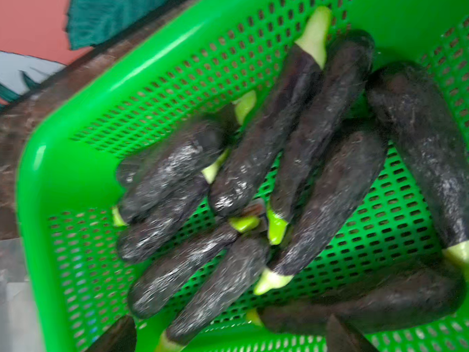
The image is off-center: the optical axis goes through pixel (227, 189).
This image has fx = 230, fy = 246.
Output the position of the dark purple eggplant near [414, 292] minus the position of the fingertips, along camera axes x right, y down, z forward, in meters.
(0.125, 0.010, 0.059)

